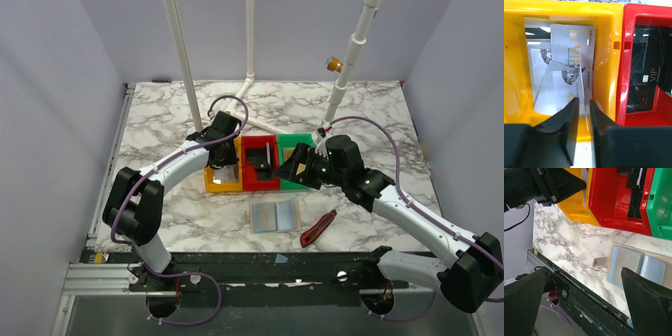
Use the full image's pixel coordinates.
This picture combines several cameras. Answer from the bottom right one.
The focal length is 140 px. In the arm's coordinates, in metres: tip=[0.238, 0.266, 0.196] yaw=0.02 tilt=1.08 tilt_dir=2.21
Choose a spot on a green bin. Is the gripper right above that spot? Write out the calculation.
Green bin: at (671, 220)
Spot straight below the gripper: (651, 257)
Error right in the picture ≈ 0.035 m
Error up in the picture ≈ 0.067 m
Picture right, in the arm's axes = (cos(yaw), sin(yaw)) = (cos(0.02), sin(0.02)) = (1.000, 0.020)
Picture up, in the arm's axes = (-sin(yaw), cos(yaw)) = (-0.020, 1.000)
Move = error right · picture right + error up · picture up = 0.035 · (1.000, 0.020) + 0.067 · (-0.020, 1.000) = (0.034, 0.068) m
Goal = tip + move = (0.238, 0.266) + (0.034, 0.068) = (0.272, 0.334) m
Length of the move = √(0.034² + 0.068²) = 0.076 m
Lined up (within 0.02 m)? 0.076 ≥ 0.02, so no
